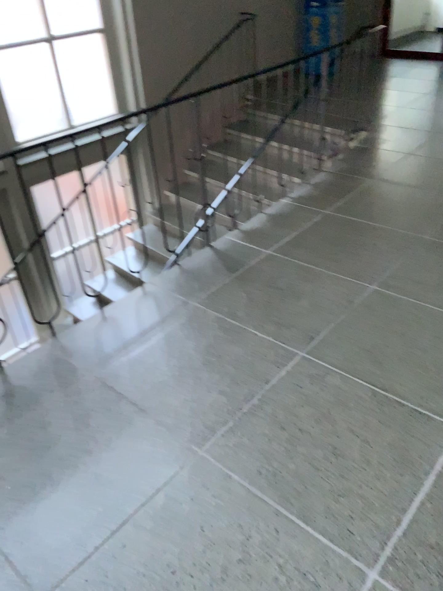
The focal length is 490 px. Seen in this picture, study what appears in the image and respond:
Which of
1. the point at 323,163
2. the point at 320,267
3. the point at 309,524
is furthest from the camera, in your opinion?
the point at 323,163

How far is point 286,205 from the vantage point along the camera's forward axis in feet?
11.7

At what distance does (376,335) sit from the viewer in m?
2.31

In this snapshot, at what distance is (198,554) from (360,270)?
5.88 feet

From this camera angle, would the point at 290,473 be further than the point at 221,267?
No

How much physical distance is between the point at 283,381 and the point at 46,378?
3.48ft

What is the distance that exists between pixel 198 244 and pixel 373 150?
222 cm

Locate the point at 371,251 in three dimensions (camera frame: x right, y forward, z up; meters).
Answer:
(0.91, 2.95, 0.22)

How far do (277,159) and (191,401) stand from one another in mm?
2035

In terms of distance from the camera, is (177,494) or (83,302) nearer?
(177,494)

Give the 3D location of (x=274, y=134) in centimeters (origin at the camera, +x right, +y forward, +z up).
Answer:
(37, 332, 105)

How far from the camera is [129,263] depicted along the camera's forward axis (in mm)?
2693

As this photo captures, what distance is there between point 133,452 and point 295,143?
2.57 metres

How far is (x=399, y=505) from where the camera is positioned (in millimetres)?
1589

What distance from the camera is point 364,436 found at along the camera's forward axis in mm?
1829

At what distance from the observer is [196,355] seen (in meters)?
2.29

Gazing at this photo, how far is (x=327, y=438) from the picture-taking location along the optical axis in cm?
183

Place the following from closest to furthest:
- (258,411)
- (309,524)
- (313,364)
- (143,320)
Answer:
(309,524) → (258,411) → (313,364) → (143,320)

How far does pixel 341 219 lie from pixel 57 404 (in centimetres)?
220

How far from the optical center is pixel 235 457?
1797 mm

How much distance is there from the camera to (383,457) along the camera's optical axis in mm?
1747

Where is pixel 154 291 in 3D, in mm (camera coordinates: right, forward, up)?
(-370, 2764, -10)
